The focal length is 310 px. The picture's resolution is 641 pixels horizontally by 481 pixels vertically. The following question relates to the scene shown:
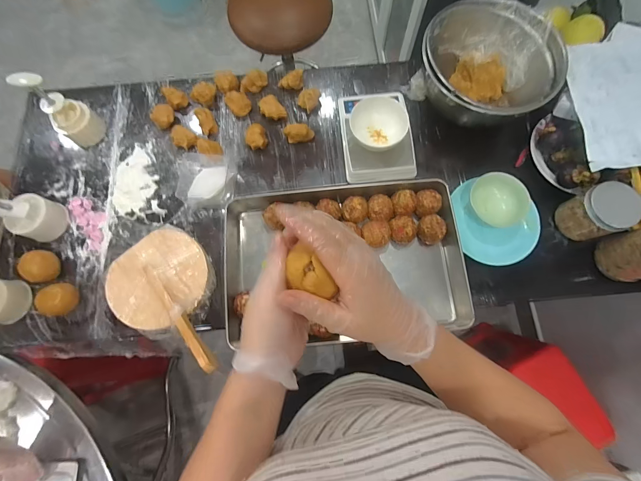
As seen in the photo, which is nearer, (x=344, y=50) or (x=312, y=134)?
(x=312, y=134)

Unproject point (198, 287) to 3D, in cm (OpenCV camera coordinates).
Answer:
(-23.6, 9.0, 61.2)

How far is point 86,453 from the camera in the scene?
24.02 inches

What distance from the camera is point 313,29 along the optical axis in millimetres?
1087

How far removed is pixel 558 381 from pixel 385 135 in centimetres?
80.8

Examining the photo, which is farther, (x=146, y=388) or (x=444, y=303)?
(x=146, y=388)

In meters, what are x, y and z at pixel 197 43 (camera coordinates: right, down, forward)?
(-0.668, -1.074, 1.713)

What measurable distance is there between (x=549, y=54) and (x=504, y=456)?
729mm

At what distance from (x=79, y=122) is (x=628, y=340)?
142.9 centimetres

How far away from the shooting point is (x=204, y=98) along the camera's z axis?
720mm

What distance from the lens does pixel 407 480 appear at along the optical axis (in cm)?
21.5

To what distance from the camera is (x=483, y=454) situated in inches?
8.67

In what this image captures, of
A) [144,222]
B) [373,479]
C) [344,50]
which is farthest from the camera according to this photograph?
[344,50]

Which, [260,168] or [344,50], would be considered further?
[344,50]

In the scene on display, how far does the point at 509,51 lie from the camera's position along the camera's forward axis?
2.129 ft

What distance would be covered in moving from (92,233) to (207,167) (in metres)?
0.276

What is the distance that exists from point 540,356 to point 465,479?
0.852 m

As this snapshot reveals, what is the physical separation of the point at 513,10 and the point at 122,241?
3.073ft

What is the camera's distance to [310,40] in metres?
1.119

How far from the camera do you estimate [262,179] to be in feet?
2.249

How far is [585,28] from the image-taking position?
64.1 centimetres

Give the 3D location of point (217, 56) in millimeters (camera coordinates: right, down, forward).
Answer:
(-551, -995, 1691)

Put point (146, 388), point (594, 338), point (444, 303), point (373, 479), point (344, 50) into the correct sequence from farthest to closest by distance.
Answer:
point (344, 50)
point (146, 388)
point (594, 338)
point (444, 303)
point (373, 479)
